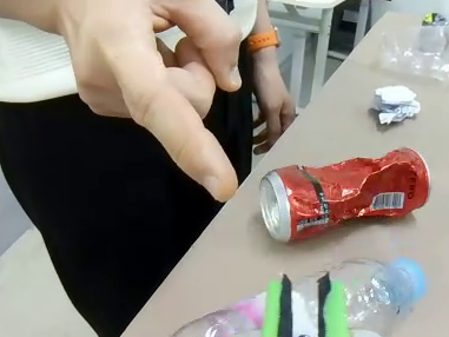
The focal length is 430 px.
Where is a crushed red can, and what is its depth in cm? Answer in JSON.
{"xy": [306, 200], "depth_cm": 27.9}
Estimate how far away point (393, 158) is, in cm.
31.0
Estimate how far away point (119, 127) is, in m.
0.37
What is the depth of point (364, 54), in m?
0.62
